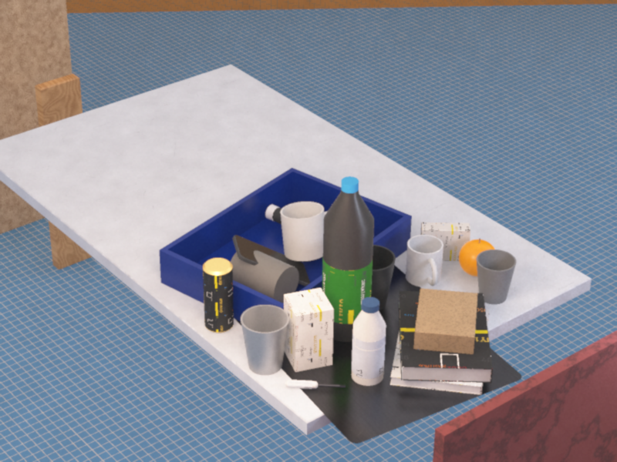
Of the screwdriver at (309, 384) and the spot at pixel (607, 242), the one farther from the camera is the spot at pixel (607, 242).
The difference in camera distance, the spot at pixel (328, 203) minus the bottle at (347, 257), is 0.44 m.
The bottle at (347, 257) and the can at (218, 295) sit about 0.25 m from each other.
